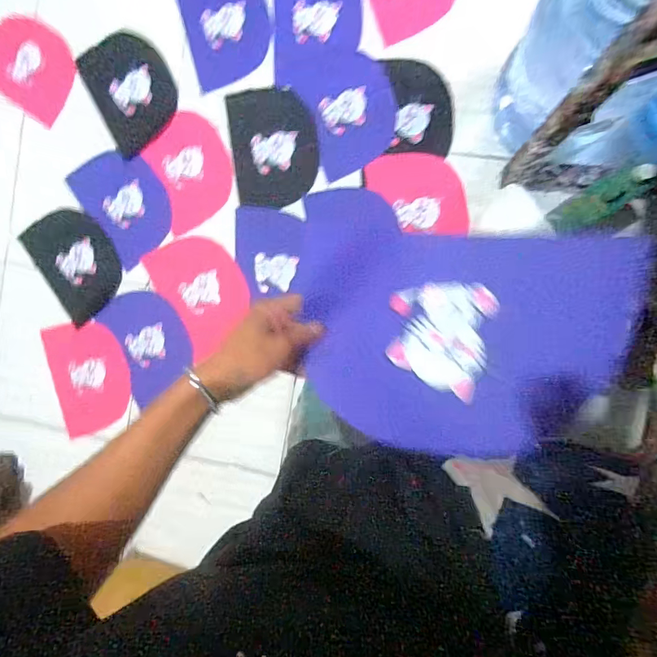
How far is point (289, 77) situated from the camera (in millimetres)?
1034

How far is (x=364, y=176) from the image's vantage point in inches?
40.20

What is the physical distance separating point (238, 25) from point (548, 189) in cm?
80.6

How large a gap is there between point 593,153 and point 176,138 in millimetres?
915

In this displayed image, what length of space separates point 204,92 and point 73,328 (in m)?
0.674

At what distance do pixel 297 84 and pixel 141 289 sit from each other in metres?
0.621

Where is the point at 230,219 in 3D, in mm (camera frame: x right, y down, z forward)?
(-242, -263, 1033)

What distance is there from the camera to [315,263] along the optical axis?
104.1 centimetres

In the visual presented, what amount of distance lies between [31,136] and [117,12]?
1.238 feet

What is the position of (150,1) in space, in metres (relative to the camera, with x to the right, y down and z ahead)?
(-0.445, -0.809, 1.063)

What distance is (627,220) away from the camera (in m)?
0.761

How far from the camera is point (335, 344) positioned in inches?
40.42

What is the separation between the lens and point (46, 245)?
1.053 metres

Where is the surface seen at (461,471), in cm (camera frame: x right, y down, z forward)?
(12.1, 13.2, 40.0)

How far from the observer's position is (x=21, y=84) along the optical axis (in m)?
1.106

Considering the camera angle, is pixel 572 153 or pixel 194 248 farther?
pixel 194 248

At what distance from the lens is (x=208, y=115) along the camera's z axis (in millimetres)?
1044

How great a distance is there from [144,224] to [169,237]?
74mm

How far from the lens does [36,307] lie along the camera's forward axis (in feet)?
3.872

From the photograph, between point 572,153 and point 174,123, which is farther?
point 174,123
